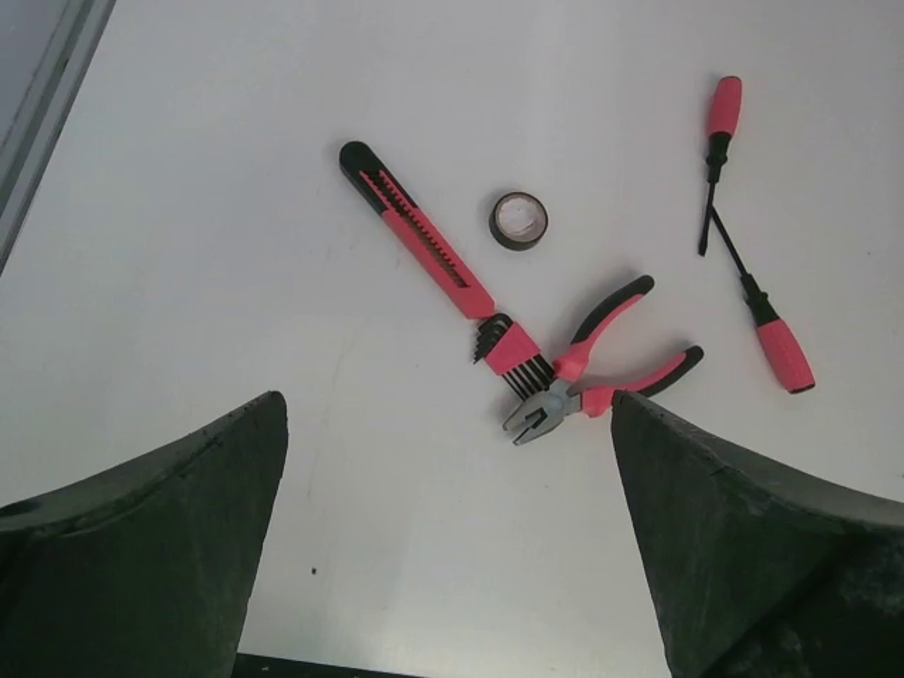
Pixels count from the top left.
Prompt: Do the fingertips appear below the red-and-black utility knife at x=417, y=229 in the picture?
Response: yes

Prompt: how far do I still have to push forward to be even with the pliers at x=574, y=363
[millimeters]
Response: 144 mm

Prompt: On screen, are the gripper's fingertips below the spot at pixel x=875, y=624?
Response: no

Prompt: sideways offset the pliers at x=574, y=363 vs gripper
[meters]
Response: 0.083 m to the right

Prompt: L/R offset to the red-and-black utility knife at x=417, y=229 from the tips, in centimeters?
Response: 2.4 cm to the left

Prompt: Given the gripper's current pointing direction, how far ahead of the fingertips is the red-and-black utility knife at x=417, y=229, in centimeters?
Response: 22.4 cm

